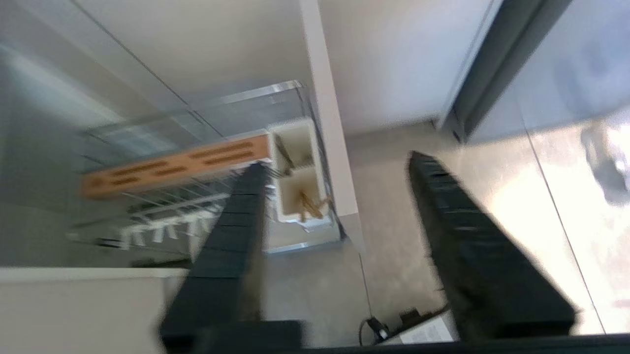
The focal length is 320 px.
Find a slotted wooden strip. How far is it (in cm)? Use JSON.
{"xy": [177, 164], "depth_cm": 54.4}
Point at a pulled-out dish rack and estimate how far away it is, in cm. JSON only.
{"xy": [197, 206], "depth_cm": 61.4}
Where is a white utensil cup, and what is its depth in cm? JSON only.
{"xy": [298, 182], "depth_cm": 49.5}
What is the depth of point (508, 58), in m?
0.634
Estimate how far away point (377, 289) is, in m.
0.951
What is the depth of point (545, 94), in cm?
75.0
